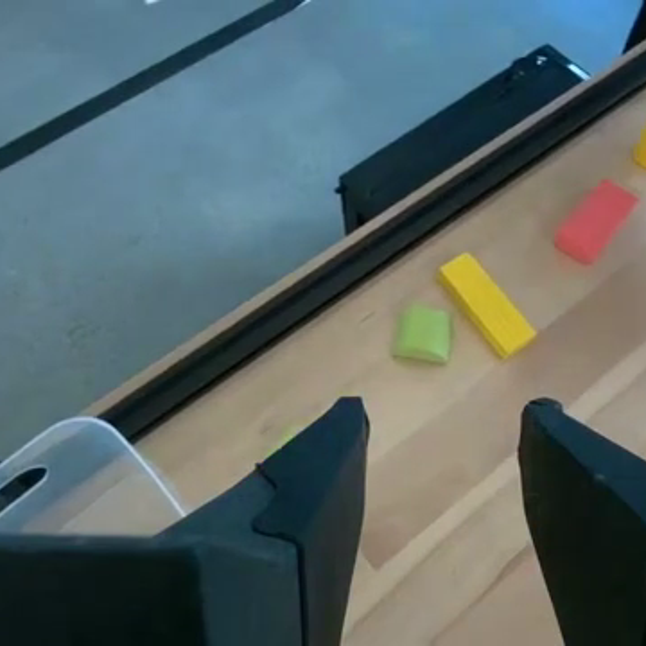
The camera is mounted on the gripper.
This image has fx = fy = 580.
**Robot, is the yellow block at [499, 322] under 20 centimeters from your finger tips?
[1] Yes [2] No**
[2]

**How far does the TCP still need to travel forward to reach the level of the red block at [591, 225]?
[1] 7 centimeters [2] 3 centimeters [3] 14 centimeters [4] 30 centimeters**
[4]

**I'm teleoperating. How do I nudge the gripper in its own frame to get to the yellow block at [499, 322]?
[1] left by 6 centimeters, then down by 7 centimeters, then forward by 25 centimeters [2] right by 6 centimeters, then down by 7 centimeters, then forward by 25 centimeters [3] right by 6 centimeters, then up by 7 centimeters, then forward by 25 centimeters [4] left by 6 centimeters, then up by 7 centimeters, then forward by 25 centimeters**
[2]

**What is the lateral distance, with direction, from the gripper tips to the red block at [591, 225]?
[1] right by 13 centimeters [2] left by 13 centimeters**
[1]

